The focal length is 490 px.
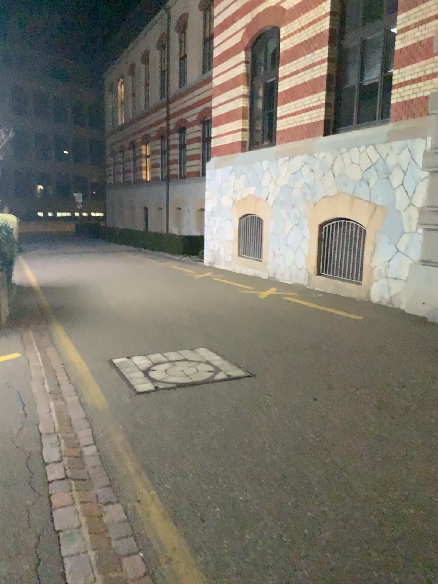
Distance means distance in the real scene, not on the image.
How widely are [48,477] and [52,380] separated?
5.41 feet

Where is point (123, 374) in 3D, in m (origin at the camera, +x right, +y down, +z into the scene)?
(-0.87, 0.81, 4.47)

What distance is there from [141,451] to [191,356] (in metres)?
1.98

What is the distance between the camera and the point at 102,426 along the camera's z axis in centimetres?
339

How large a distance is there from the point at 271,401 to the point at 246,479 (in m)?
1.16

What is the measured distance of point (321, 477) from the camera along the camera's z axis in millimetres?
2742

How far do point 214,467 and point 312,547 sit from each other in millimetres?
826

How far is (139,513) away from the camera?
242 cm

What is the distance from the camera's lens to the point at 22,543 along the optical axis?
2145 millimetres

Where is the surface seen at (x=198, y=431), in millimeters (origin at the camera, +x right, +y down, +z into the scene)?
(-135, 998, 3334)

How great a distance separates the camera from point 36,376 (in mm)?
4336

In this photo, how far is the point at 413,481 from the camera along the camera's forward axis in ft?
8.83

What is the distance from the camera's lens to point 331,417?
353cm

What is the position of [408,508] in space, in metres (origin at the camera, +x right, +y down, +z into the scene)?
(0.96, 1.12, 2.44)

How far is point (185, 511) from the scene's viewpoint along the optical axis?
2.44 metres

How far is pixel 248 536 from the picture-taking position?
225 cm

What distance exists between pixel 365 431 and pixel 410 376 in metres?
1.26
